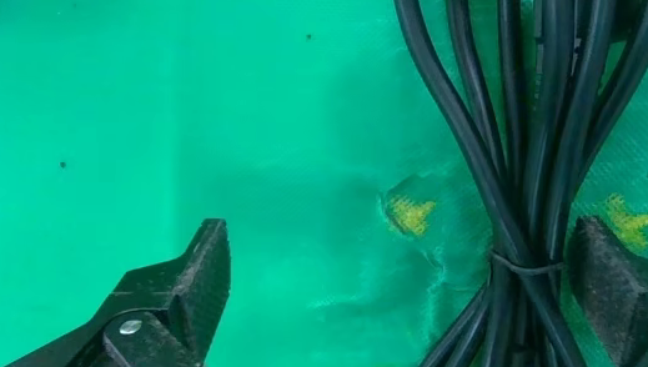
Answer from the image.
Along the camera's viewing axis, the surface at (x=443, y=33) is 15.6 centimeters out.
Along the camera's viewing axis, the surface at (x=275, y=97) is 17.8 centimeters out.
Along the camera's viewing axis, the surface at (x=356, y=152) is 17.1 centimeters out.
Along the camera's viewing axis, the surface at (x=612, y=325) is 12.4 centimeters out.
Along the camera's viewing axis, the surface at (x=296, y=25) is 17.1 centimeters out.
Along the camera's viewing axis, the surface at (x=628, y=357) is 11.7 centimeters out.
